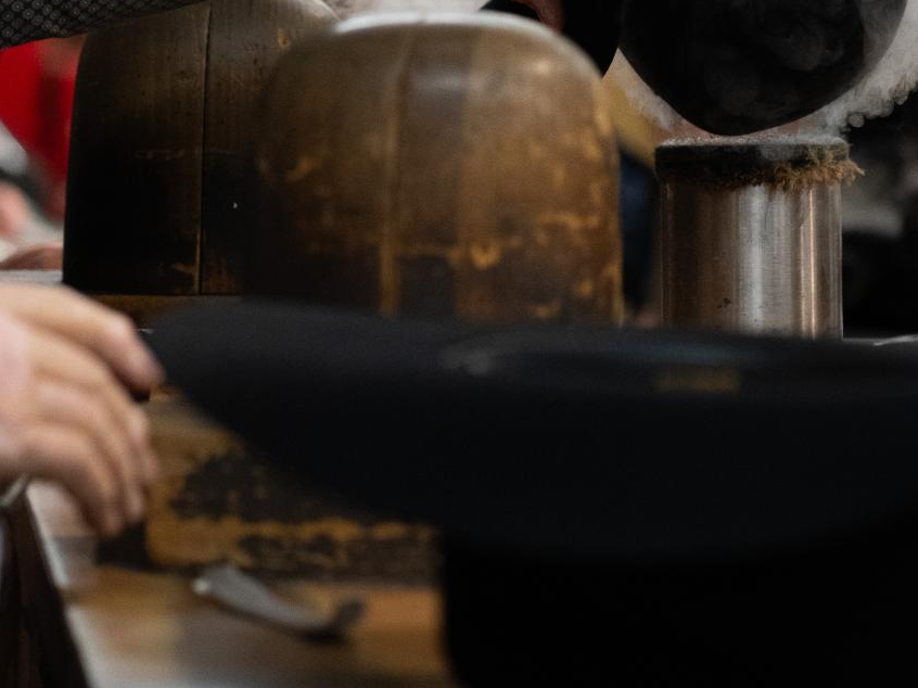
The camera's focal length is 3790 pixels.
The camera is separated from the brass hat block seen at x=331, y=217 by 1.56 m.
The black cowboy hat seen at x=676, y=495 appears at a camera distance of 1.28 m.
Depth-wise, of pixel x=855, y=581 and the wooden press block seen at x=259, y=512, the nearer is pixel x=855, y=581.
In this image, the depth of pixel x=514, y=130 is roughly 1.56 m.
The distance between the lens and pixel x=391, y=418 is 1.32 m.
The range from the camera to pixel x=348, y=202 is 1.56 m.
A string stretched from pixel x=391, y=418 to the wooden press block seen at x=259, y=512 would measure 0.26 m.
